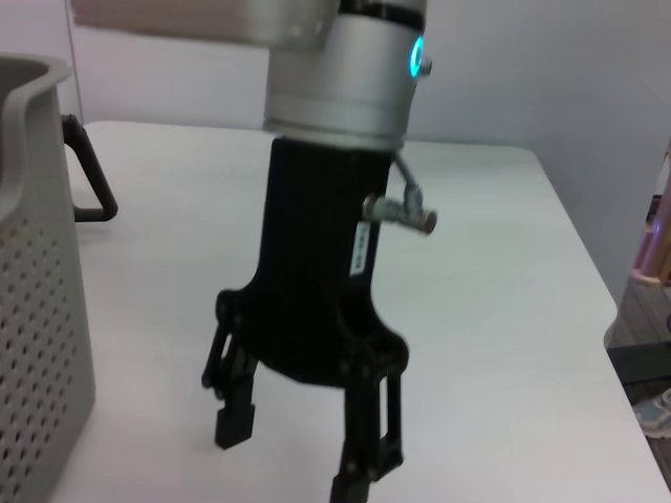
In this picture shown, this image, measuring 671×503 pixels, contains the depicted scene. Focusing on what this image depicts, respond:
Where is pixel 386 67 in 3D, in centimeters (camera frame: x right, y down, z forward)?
(1.9, -6.3, 21.3)

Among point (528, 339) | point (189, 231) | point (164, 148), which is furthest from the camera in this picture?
point (164, 148)

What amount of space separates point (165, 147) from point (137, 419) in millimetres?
469

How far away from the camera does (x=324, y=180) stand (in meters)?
0.221

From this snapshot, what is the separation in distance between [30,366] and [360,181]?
168mm

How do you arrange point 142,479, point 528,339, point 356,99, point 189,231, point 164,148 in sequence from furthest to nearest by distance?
point 164,148 > point 189,231 > point 528,339 > point 142,479 > point 356,99

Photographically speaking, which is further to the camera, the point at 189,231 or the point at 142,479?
the point at 189,231

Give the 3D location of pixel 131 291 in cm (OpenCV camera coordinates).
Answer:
(-14.7, 2.7, 47.8)

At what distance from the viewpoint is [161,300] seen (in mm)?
470

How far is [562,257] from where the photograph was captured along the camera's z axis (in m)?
0.554

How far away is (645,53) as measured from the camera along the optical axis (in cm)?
76.3

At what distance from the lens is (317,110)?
8.50 inches

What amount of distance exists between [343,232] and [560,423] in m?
0.222

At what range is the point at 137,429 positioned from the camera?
355mm

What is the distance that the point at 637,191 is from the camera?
0.841 metres

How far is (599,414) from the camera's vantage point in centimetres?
38.1

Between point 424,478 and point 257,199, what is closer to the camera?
point 424,478

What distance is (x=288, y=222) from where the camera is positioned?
0.230m

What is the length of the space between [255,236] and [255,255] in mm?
36

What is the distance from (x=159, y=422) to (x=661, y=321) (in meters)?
1.724

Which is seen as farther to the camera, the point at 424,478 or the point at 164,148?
the point at 164,148

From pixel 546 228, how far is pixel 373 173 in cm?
42.6

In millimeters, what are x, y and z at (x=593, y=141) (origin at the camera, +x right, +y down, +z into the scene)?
(335, -144, 815)
